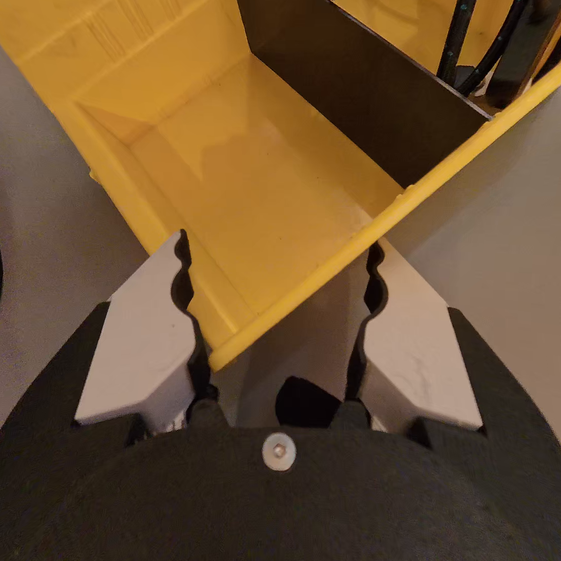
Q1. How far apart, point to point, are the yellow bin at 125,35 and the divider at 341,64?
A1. 13.8 cm

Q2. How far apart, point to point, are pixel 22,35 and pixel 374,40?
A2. 18.6 cm

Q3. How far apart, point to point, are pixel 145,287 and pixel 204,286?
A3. 4.9 cm

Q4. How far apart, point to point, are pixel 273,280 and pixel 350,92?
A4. 12.4 cm

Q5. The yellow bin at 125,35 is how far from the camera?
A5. 16.4 cm

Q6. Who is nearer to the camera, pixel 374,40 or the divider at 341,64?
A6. pixel 374,40

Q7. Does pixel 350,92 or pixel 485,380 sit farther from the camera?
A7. pixel 350,92

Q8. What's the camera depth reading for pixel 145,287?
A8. 9.3 cm

